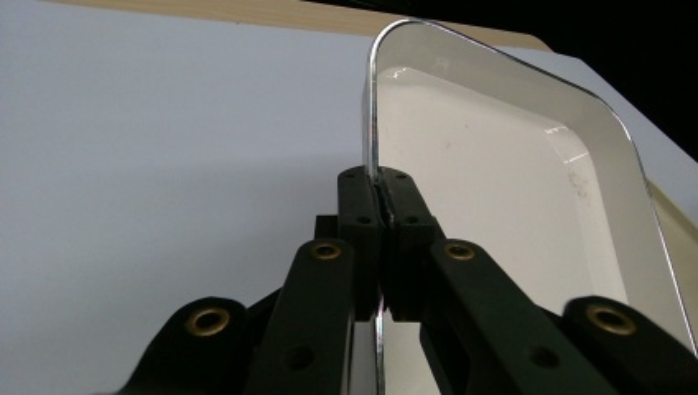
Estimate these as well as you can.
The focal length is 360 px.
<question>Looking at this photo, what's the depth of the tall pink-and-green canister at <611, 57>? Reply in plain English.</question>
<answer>This photo doesn't show any tall pink-and-green canister.</answer>
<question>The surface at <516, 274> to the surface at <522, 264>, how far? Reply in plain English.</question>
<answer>A straight line from the surface at <516, 274> to the surface at <522, 264> would be 0.7 cm long.</answer>
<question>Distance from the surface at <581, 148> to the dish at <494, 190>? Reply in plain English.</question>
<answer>Between the dish at <494, 190> and the surface at <581, 148>, the distance is 8.3 cm.</answer>
